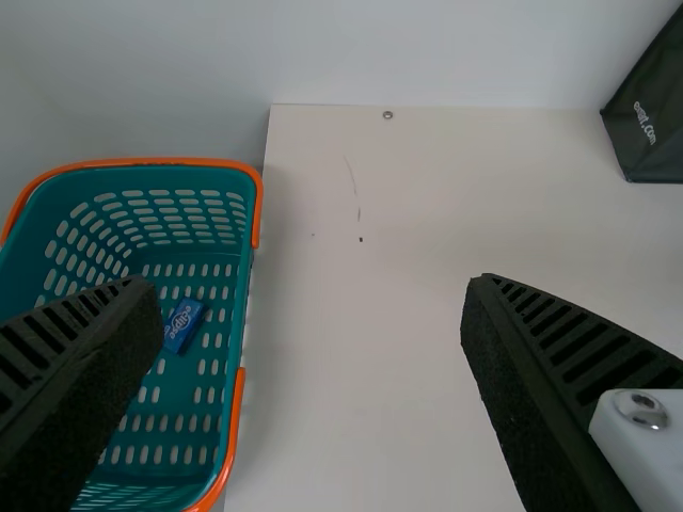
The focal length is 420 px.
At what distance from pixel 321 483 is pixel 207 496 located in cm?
10.7

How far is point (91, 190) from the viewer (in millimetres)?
509

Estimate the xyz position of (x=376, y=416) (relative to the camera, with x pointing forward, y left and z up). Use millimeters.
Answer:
(409, -34, -165)

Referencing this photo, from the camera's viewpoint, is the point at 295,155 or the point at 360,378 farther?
the point at 295,155

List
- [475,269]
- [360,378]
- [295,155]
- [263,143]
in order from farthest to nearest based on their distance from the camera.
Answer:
[263,143], [295,155], [475,269], [360,378]

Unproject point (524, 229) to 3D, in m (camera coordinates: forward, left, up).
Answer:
(0.507, -0.224, 0.024)

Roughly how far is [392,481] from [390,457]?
0.021 meters

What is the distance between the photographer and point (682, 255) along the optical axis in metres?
0.496

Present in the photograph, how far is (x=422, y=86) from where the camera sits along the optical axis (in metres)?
0.567

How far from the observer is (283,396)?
1.367 ft

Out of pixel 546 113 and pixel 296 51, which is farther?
pixel 546 113

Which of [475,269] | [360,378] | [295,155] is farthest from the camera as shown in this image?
[295,155]

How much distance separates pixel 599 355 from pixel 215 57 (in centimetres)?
55.8

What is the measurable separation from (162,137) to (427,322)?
1.618 ft

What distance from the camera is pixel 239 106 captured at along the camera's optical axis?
1.954ft

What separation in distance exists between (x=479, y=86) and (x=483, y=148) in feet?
0.282

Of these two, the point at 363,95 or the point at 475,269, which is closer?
the point at 475,269

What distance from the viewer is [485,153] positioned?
22.07 inches

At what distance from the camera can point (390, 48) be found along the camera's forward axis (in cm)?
51.5

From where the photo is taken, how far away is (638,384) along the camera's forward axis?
72 millimetres

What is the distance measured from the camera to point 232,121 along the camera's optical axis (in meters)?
0.620

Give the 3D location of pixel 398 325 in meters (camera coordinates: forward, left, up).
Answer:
(0.451, -0.062, -0.083)

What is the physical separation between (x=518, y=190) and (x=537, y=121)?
0.131 m
